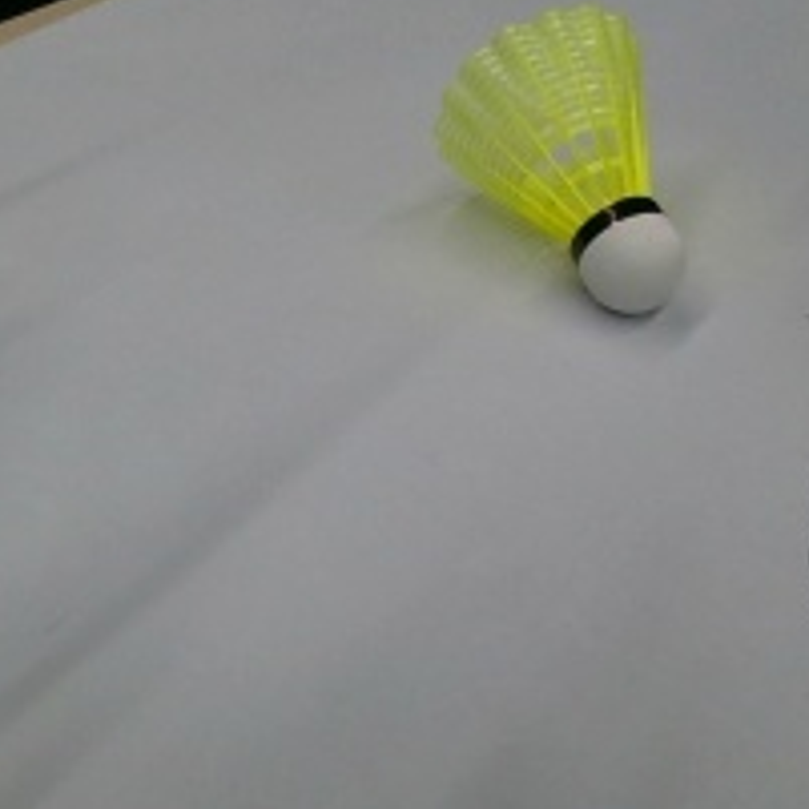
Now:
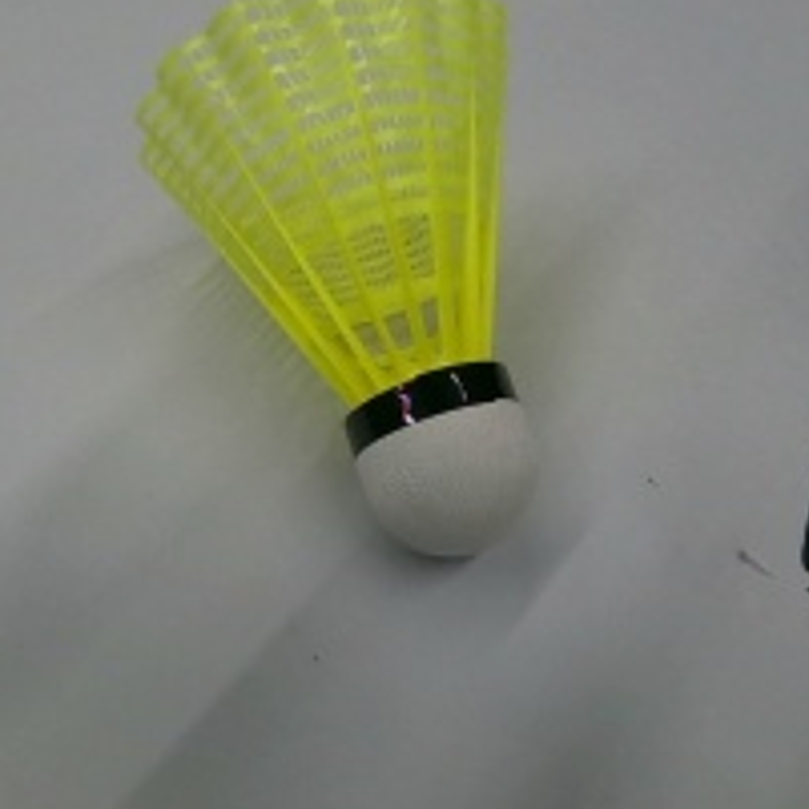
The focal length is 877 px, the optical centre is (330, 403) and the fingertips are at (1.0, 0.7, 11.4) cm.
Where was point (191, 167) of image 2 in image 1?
[476, 117]
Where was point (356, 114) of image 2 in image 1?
[574, 77]
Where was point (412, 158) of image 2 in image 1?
[604, 98]
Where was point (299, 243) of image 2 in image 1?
[543, 143]
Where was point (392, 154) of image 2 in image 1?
[594, 96]
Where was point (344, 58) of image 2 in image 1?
[566, 51]
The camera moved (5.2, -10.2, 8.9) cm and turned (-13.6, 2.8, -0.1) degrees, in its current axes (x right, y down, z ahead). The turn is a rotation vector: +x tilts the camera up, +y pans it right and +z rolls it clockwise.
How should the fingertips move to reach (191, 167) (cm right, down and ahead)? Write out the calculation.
Match in image 1: (476, 117)
Lens distortion: small
Corrected for the turn = (476, 117) rotated by (13.6, -2.8, 0.1) degrees = (447, -134)
Shift in y = -134 - 167 = -301 px
Pixels from centre = -134 - 403 = -537 px
Depth = (focal length * move down - pixels from centre * move ahead) / shift = (877 * (-10.2) - (-537) * 8.9) / (-301) = (-8945.4 - (-4779.3)) / (-301) = -4166.1 / (-301) = 13.8 cm
Right of the camera = (x - centre x) * depth / focal length = (191 - 330) * 13.8 / 877 = -2.2 cm
Down from the camera = (y - centre y) * depth / focal length = (167 - 403) * 13.8 / 877 = -3.7 cm
Offset = (right, down, depth) - fingertips = (-2.2, -3.7, 13.8) - (1.0, 0.7, 11.4) = (-3.2, -4.4, 2.4) cm
Between the fingers? no
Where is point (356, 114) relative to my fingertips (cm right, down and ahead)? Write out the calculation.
Match in image 1: (574, 77)
Lens distortion: small
Corrected for the turn = (574, 77) rotated by (13.6, -2.8, 0.1) degrees = (557, -181)
Shift in y = -181 - 114 = -295 px
Pixels from centre = -181 - 403 = -584 px
Depth = (focal length * move down - pixels from centre * move ahead) / shift = (877 * (-10.2) - (-584) * 8.9) / (-295) = (-8945.4 - (-5197.6)) / (-295) = -3747.8 / (-295) = 12.7 cm
Right of the camera = (x - centre x) * depth / focal length = (356 - 330) * 12.7 / 877 = 0.4 cm
Down from the camera = (y - centre y) * depth / focal length = (114 - 403) * 12.7 / 877 = -4.2 cm
Offset = (right, down, depth) - fingertips = (0.4, -4.2, 12.7) - (1.0, 0.7, 11.4) = (-0.6, -4.9, 1.3) cm
Between the fingers? no
